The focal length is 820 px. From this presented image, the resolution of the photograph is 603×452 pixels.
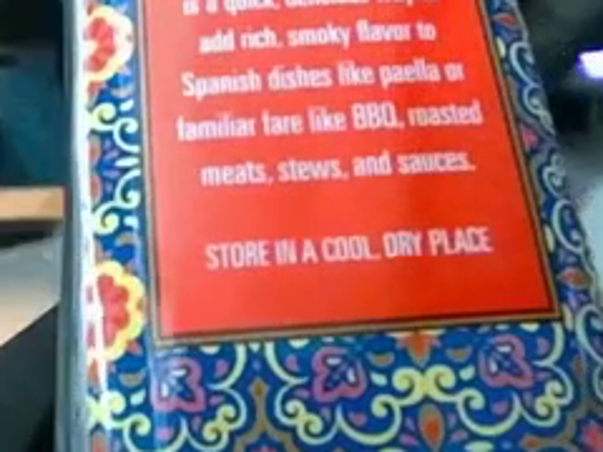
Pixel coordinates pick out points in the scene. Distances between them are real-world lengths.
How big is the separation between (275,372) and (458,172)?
0.02 meters

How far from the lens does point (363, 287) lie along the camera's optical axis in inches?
2.67

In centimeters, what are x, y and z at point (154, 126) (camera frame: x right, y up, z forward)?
(-1.3, 0.9, 7.0)

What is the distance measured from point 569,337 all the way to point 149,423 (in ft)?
0.11

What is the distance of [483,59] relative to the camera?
7.6 centimetres

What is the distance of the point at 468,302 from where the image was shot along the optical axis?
0.07m

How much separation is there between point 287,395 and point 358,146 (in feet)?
0.07

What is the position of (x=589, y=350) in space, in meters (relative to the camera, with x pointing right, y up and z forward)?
(0.023, -0.010, 0.069)

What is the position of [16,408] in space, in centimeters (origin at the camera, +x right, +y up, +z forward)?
(-2.4, -1.5, 6.8)

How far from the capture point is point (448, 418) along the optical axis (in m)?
0.07

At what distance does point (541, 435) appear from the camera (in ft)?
0.21

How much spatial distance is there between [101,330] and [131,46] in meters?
0.03

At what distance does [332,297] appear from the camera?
6.7 centimetres

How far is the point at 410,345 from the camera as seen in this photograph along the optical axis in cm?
6.7

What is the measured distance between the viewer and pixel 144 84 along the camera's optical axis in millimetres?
72

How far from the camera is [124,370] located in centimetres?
6.3
